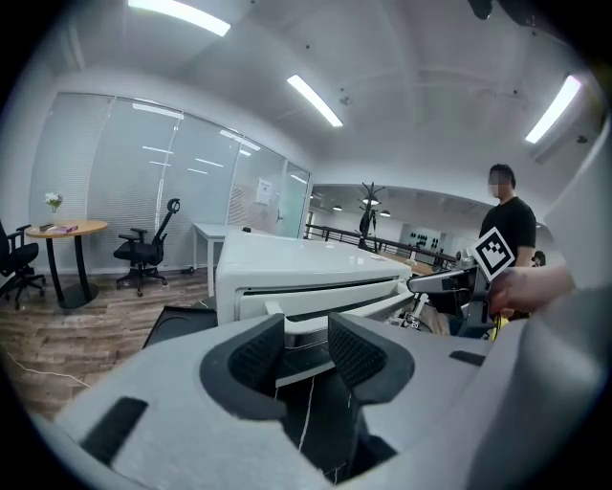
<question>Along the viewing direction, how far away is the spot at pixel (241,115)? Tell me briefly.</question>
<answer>About 1.95 meters.</answer>
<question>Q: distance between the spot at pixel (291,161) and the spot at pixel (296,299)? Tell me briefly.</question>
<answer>About 3.59 meters apart.</answer>
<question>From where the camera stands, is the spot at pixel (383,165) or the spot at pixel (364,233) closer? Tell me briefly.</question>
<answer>Going with the spot at pixel (364,233).</answer>
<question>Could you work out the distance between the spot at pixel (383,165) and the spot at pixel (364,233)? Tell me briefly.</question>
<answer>Around 2.03 meters, point to point.</answer>
